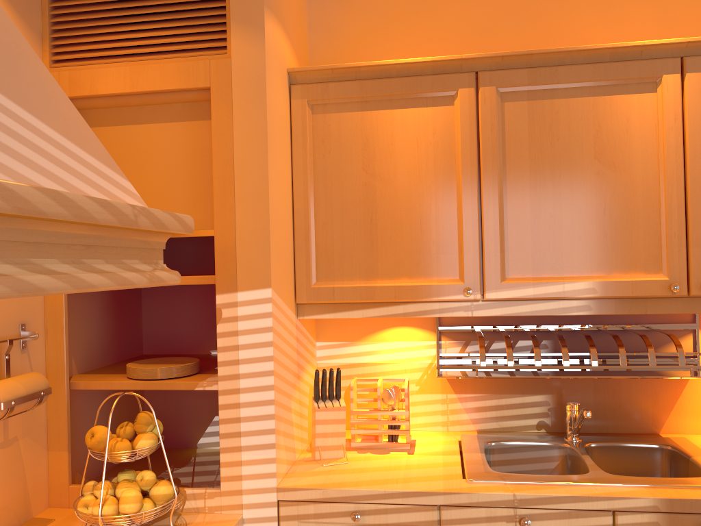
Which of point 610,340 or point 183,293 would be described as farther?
point 183,293

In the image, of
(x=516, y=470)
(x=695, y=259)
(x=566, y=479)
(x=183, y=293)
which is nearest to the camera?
(x=566, y=479)

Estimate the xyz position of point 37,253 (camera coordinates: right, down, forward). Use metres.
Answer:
(-0.40, -0.01, 0.78)

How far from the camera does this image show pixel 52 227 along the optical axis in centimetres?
80

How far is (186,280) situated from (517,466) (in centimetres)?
125

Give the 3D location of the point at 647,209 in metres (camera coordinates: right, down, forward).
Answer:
(0.89, -0.16, 1.83)

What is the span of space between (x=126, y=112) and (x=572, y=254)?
4.68ft

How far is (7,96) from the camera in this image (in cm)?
86

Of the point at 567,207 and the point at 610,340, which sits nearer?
the point at 567,207

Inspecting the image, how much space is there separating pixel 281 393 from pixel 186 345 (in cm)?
74

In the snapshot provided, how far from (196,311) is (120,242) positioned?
56.4 inches

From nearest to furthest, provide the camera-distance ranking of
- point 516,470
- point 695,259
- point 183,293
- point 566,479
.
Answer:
point 566,479, point 695,259, point 516,470, point 183,293

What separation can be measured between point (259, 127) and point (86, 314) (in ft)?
2.92

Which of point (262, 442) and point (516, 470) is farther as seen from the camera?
point (516, 470)

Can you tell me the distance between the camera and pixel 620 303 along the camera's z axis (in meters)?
1.86

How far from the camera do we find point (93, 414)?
2.05 metres

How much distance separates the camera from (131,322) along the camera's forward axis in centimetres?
232

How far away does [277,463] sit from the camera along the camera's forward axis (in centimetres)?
172

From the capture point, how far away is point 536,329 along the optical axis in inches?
85.5

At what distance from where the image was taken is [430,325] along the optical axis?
2.24 meters

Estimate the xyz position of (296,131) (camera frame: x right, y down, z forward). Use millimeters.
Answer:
(-175, -426, 1972)

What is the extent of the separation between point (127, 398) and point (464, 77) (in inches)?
65.2

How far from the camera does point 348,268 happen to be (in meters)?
1.96
